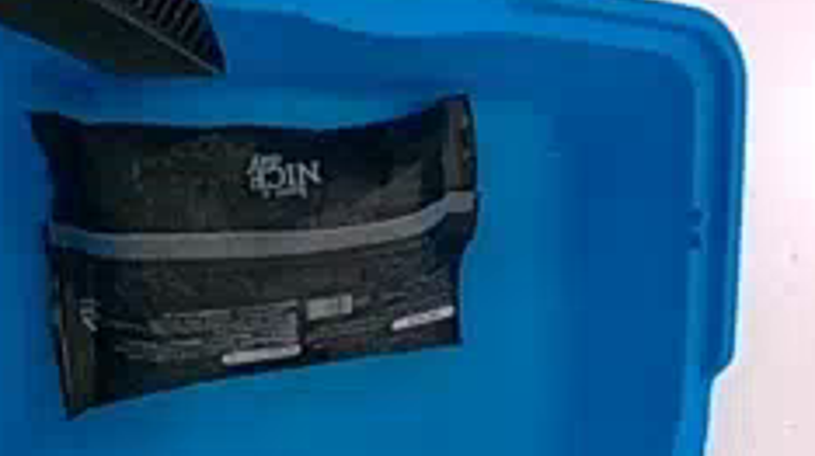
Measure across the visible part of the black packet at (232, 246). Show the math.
Physical size: about 13.4 cm
Endpoints: (50, 265), (476, 221)
Size in the image = sqrt((476 - 50)^2 + (265 - 221)^2) = 428 px
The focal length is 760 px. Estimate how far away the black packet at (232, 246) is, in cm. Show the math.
Depth = focal length * physical size / size in the image = 760 * 13.4 / 428 = 23.8 cm
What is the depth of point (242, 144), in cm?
22.8
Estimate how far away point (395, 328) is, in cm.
26.3
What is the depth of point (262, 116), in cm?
24.9
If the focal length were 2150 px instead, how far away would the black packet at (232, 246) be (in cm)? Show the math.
Depth = focal length * physical size / size in the image = 2150 * 13.4 / 428 = 67.3 cm
